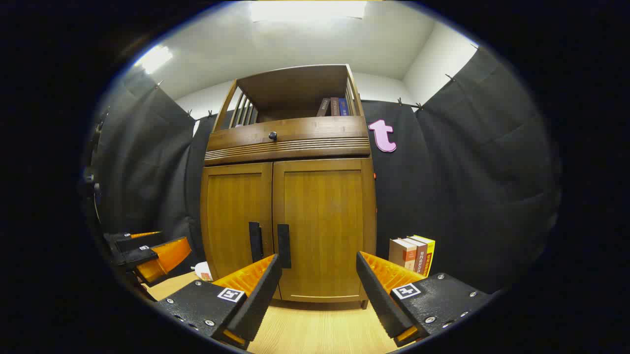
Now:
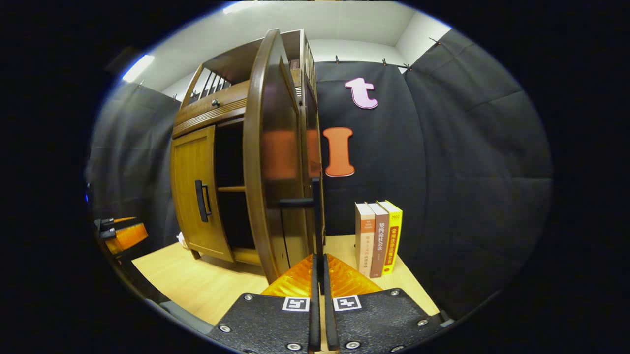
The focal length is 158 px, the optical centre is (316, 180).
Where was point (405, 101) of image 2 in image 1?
[418, 144]
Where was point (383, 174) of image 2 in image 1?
[401, 211]
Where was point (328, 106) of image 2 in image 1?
hidden
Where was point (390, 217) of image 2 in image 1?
[427, 247]
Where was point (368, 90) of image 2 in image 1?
[388, 133]
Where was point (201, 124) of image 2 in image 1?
[252, 157]
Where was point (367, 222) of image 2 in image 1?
[411, 253]
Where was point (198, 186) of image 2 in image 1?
[253, 227]
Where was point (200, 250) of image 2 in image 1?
hidden
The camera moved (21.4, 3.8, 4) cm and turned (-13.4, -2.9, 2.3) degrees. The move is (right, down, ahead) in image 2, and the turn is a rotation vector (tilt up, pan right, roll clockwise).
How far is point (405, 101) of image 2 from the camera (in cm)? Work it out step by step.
Same point in image 1: (418, 144)
Lens distortion: too large to triangulate
Depth ≈ 80.3 cm
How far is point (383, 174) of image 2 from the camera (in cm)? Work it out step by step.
Same point in image 1: (401, 211)
Lens distortion: too large to triangulate
Depth ≈ 86.8 cm
